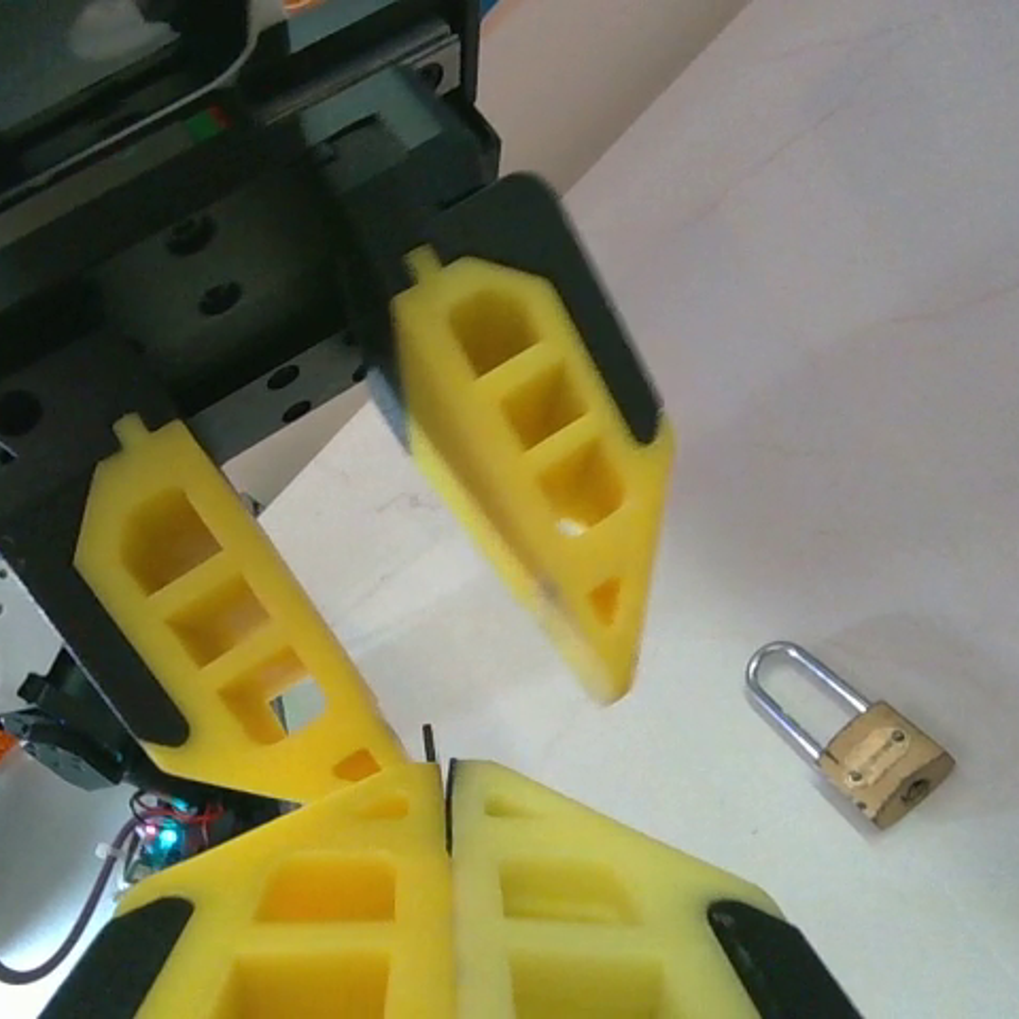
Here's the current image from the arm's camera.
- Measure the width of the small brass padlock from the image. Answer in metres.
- 0.026 meters
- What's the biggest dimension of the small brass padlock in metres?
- 0.076 meters
